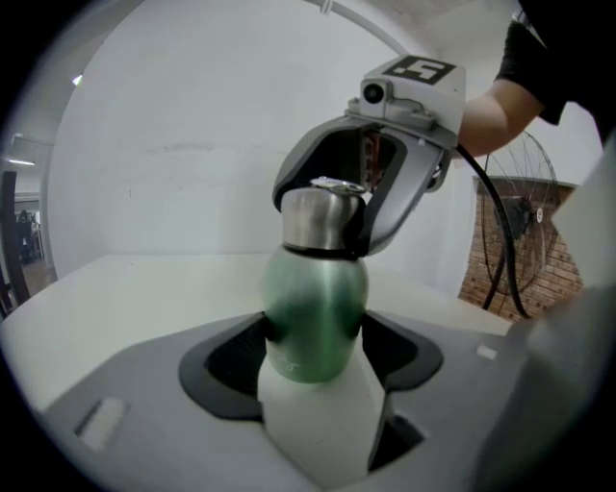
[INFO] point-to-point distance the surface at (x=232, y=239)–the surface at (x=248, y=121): 0.33 metres
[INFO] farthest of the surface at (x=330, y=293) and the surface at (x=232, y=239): The surface at (x=232, y=239)
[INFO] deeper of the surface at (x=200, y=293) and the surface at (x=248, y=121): The surface at (x=248, y=121)
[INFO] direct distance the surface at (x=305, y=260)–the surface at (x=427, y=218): 0.99 metres
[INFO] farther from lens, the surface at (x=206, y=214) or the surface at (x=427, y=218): The surface at (x=427, y=218)
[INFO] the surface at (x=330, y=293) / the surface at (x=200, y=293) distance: 0.23 metres
